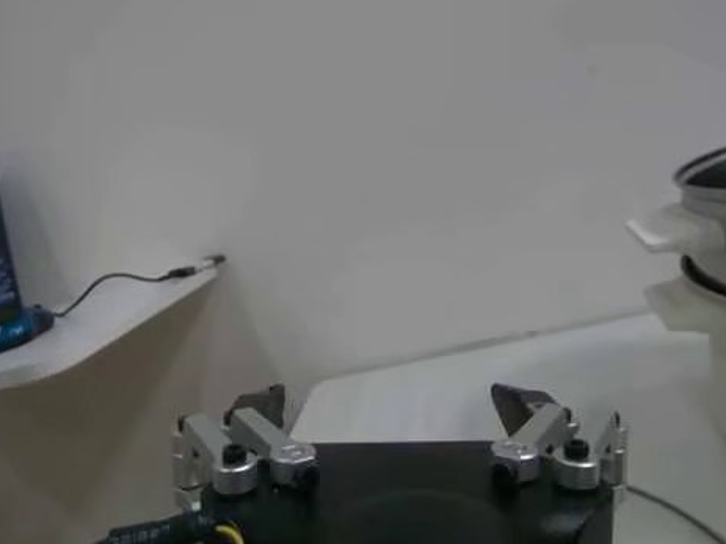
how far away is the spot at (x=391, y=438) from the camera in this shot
56.7 cm

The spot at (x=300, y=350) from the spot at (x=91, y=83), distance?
49.5 cm

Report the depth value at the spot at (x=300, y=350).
79.0 cm

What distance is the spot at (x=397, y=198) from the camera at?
71.1 cm

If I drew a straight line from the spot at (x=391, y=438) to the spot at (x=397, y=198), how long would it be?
31.9 cm

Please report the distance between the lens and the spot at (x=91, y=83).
74.2 cm

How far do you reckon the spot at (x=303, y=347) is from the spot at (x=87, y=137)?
45.1 cm

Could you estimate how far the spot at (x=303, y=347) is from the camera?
78.8 cm

